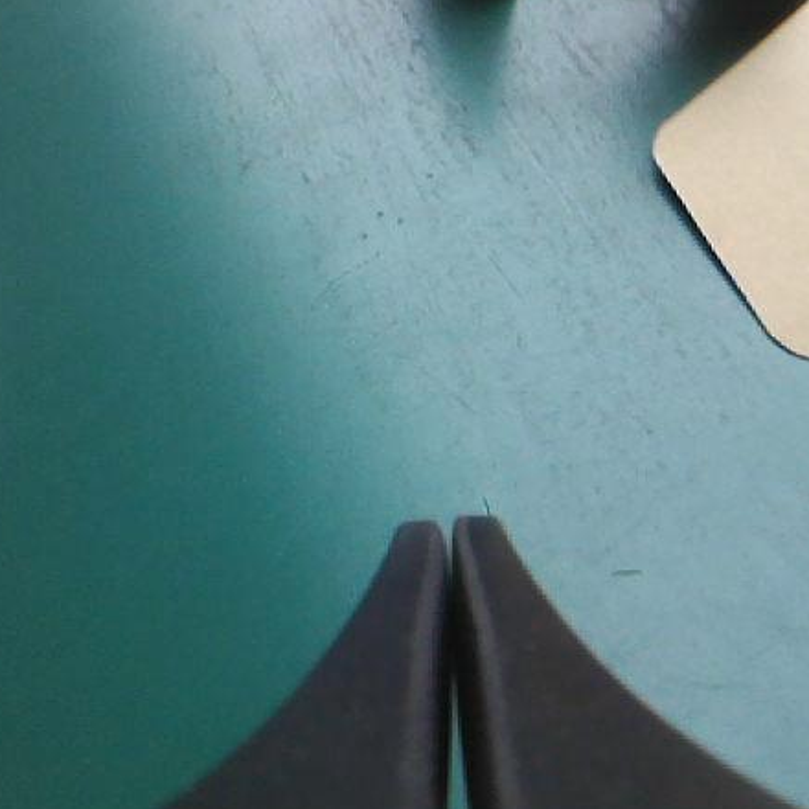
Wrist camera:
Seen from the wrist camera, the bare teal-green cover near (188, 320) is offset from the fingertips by 0.104 m left.
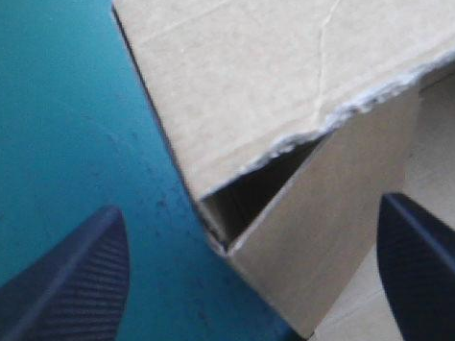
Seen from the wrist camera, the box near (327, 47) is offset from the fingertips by 0.022 m right.
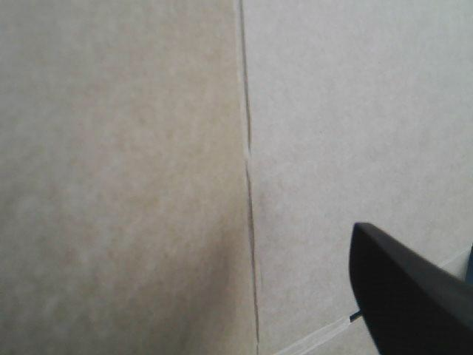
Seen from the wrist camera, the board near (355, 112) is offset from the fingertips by 0.054 m right.
